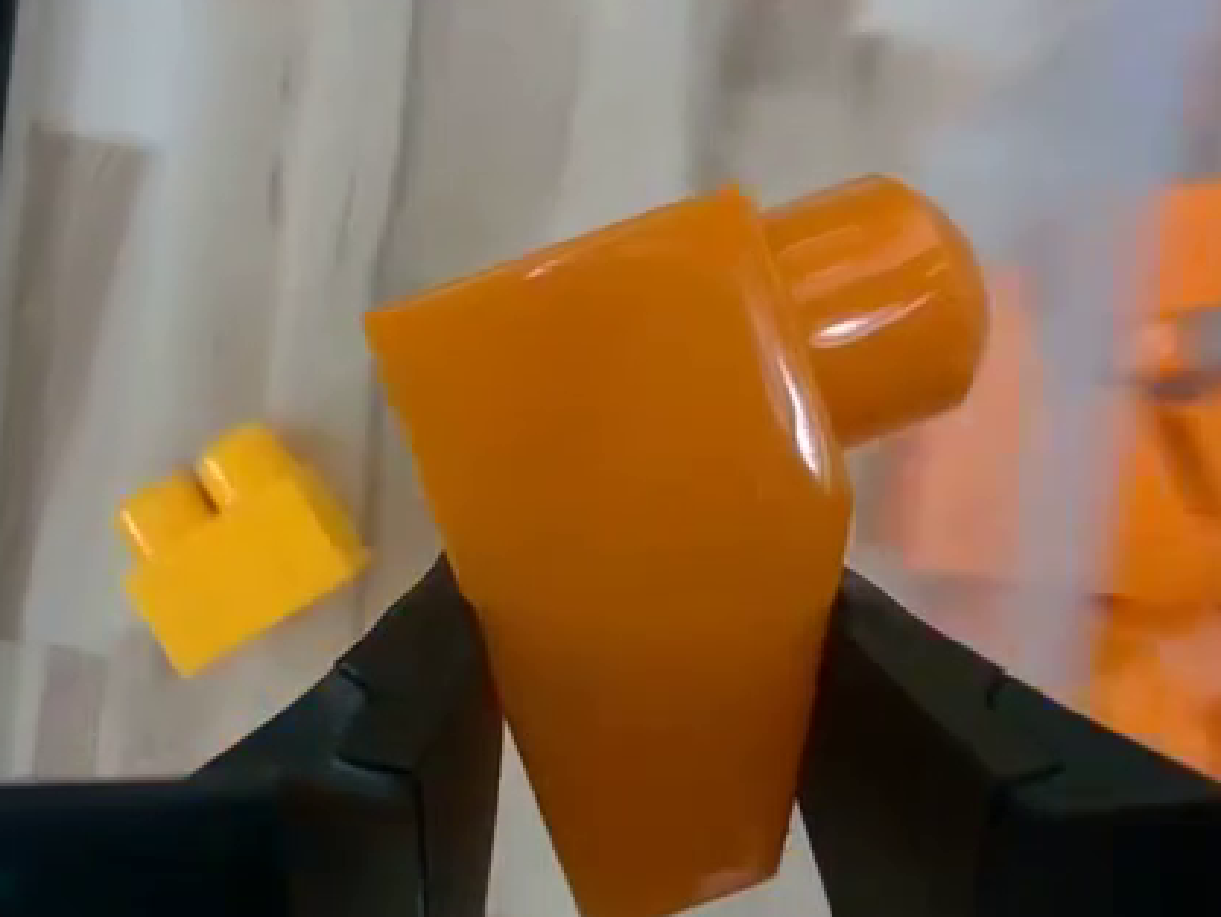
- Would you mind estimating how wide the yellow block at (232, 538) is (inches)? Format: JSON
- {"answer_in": 2.7}
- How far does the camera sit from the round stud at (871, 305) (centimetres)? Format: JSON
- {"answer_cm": 9.0}
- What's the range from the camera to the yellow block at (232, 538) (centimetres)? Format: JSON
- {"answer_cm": 28.7}
